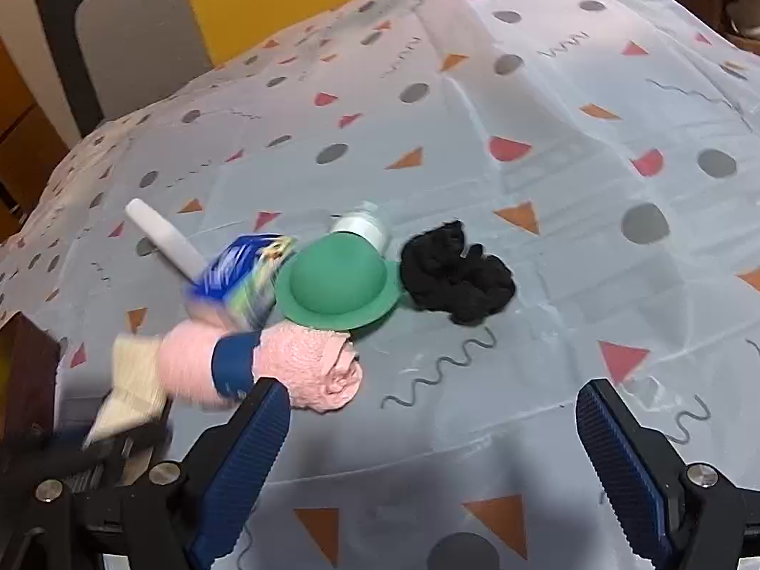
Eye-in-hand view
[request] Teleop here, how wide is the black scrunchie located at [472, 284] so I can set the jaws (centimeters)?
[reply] 5.7 cm
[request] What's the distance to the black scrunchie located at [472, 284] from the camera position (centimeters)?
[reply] 24.3 cm
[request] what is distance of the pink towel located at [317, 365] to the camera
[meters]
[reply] 0.216 m
